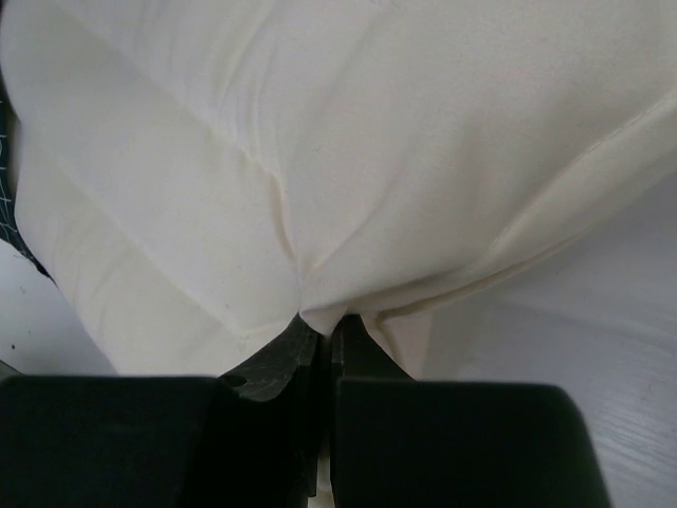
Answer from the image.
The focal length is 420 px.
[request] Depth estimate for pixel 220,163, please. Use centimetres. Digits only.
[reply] 23.7
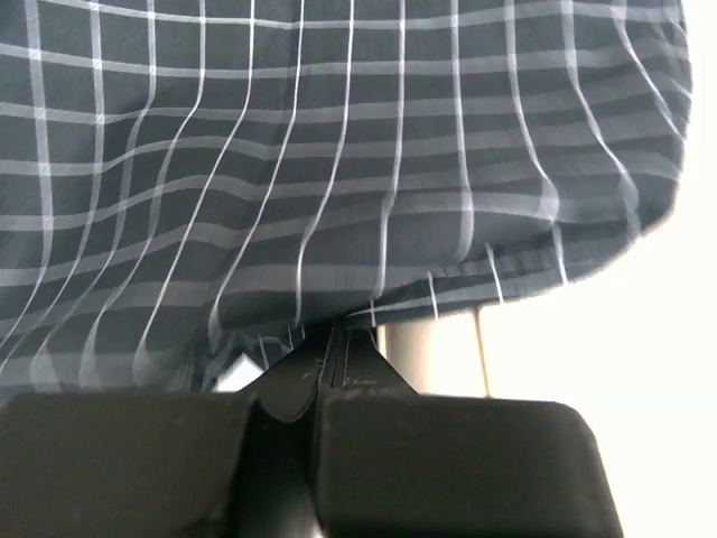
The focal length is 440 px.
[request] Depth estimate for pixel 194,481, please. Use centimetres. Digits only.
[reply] 3.0
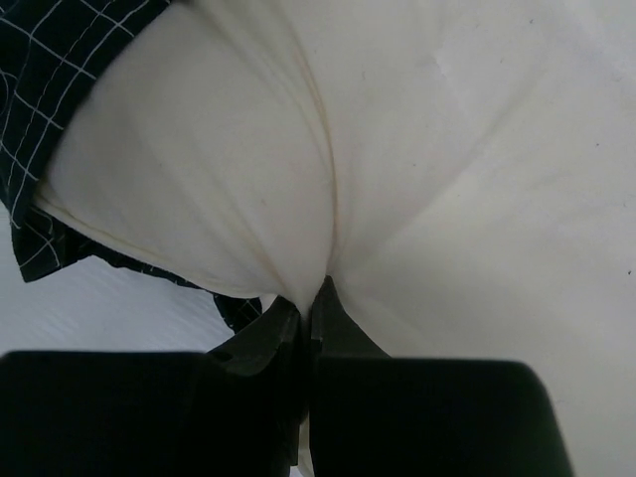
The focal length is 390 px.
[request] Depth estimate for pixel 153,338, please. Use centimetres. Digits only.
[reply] 19.0
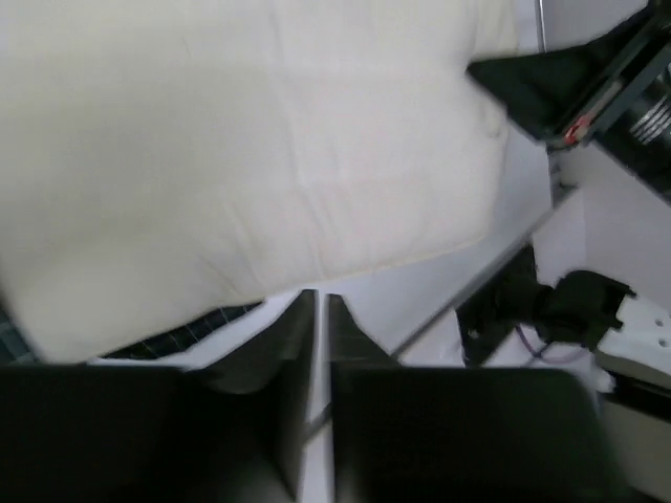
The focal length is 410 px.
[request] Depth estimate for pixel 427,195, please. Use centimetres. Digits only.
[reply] 30.5
